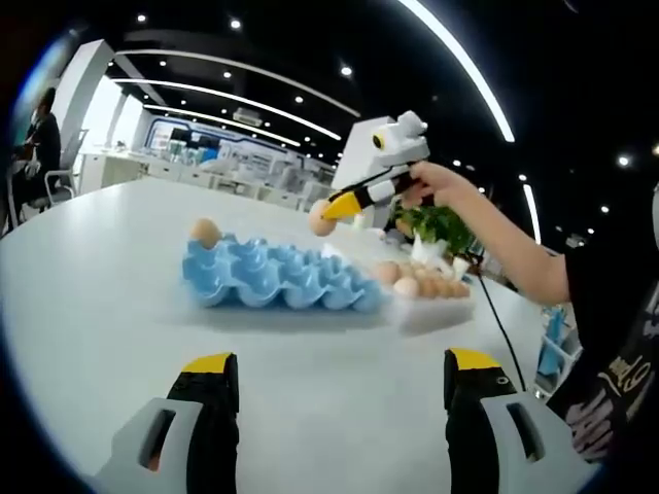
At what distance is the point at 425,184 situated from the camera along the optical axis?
0.303 m

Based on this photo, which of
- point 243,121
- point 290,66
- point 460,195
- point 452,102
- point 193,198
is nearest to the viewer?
point 460,195

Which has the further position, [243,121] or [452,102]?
[243,121]

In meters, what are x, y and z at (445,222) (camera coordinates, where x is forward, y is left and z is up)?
(0.756, -0.413, 0.111)

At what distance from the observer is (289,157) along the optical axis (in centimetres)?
511.4

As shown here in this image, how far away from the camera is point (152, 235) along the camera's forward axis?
0.243 meters

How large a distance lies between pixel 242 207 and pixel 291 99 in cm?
435.6

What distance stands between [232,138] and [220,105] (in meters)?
1.056

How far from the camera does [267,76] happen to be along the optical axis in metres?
2.962

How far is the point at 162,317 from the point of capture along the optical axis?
0.419 ft

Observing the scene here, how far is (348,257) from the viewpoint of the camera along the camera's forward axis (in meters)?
0.365

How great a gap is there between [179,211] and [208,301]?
0.375m

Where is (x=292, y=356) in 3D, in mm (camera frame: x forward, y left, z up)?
(158, 35, -83)

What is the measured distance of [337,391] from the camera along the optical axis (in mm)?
135

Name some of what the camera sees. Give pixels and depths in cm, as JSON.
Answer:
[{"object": "green plant", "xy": [438, 221], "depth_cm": 78.0}, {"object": "blue egg tray", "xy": [278, 275], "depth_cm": 21.0}, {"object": "white tray", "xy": [437, 313], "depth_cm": 28.6}]

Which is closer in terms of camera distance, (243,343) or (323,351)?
(243,343)

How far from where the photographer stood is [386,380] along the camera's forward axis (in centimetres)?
16.1

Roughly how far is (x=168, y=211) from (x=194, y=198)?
0.812 feet
